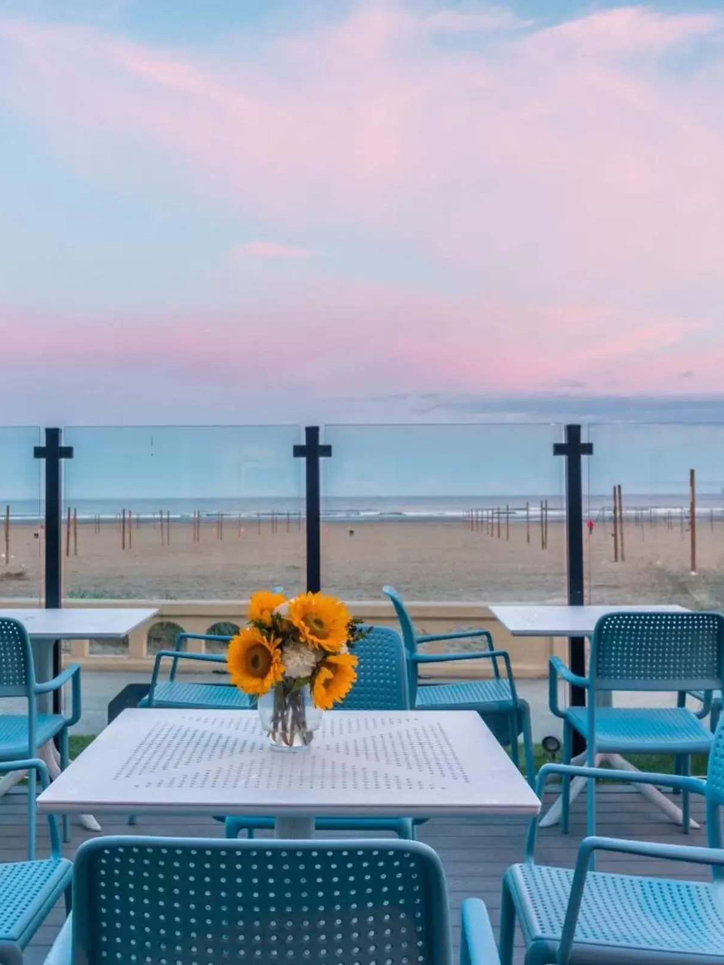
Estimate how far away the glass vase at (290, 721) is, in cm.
212.5
